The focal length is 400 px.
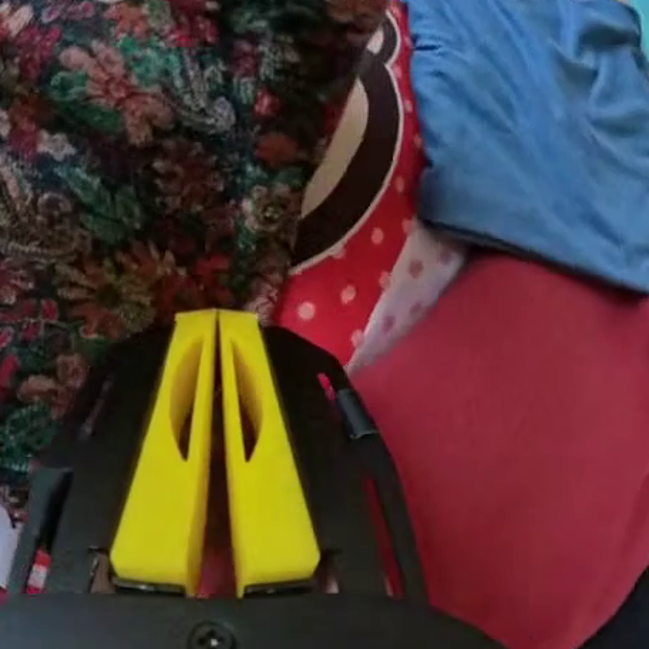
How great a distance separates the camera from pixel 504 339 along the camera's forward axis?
14.7cm

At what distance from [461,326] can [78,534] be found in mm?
131

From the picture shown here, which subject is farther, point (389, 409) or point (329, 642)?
point (389, 409)

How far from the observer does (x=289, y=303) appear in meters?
0.15

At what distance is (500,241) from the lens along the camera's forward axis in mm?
161

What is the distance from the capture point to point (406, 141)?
0.550ft

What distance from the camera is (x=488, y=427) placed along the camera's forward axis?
0.440 ft

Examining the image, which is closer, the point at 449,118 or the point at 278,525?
the point at 278,525

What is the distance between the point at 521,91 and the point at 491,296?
107 mm

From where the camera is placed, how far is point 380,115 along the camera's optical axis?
0.537 feet

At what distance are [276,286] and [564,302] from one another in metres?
0.13

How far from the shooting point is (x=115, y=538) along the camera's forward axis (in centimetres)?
5.4

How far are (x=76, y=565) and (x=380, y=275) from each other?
0.474 ft

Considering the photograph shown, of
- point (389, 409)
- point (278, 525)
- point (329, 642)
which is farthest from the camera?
point (389, 409)

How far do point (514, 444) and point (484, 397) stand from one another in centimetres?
2.3

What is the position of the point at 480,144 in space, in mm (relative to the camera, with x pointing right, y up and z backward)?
(70, 75, -160)

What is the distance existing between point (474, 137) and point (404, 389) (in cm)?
11.1

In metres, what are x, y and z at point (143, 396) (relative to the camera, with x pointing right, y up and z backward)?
(-0.040, -0.016, -0.081)

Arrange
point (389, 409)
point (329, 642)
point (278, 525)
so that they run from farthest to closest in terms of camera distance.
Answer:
point (389, 409)
point (278, 525)
point (329, 642)

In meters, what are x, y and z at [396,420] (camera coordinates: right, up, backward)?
(0.024, -0.030, -0.128)

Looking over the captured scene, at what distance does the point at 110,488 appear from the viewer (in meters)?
0.06

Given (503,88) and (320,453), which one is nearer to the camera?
(320,453)

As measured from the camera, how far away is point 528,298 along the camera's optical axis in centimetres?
15.9
